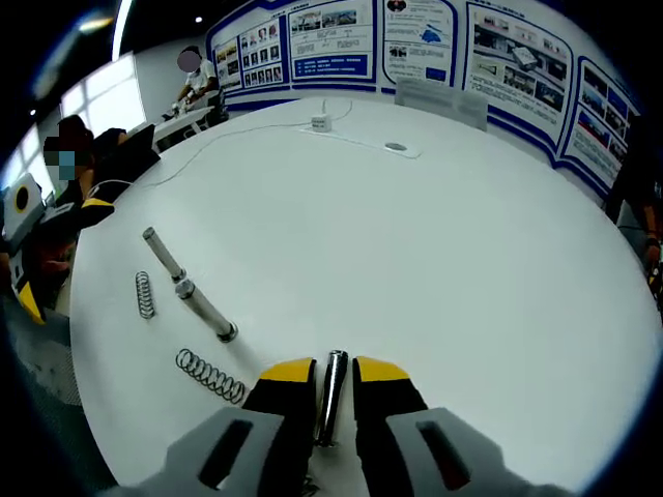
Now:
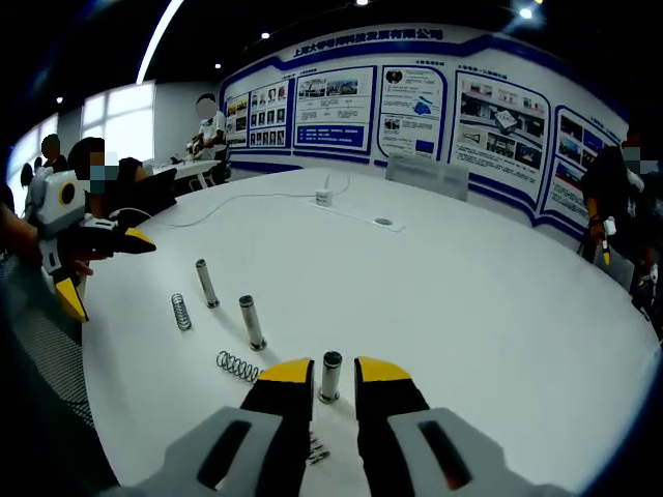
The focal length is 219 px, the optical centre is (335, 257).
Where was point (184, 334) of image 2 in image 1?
[150, 323]
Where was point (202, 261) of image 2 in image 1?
[152, 230]
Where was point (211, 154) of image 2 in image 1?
[204, 102]
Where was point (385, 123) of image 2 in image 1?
[391, 51]
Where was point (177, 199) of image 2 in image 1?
[161, 155]
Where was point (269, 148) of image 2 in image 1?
[266, 86]
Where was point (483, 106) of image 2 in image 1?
[499, 39]
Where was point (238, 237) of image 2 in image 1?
[217, 182]
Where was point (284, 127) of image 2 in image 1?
[280, 63]
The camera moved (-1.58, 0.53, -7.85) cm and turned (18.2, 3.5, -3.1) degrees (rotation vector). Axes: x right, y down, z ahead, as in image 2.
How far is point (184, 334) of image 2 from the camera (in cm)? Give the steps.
Same point in image 1: (150, 323)
Lens distortion: too large to triangulate
Depth ≈ 17.9 cm
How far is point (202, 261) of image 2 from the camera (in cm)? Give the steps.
Same point in image 1: (152, 230)
Lens distortion: too large to triangulate
Depth ≈ 20.1 cm
